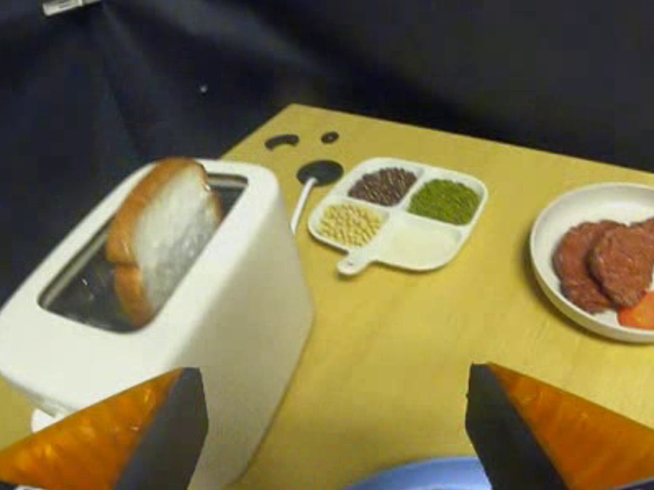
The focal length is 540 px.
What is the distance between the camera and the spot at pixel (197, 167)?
about 30.4 centimeters

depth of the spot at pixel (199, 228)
about 30.6 centimeters

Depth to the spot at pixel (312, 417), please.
about 38.3 centimeters

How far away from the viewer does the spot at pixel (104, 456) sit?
about 10.2 centimeters

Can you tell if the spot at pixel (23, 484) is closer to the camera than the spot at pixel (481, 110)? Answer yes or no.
yes

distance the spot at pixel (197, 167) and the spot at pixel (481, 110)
about 47.4 centimeters

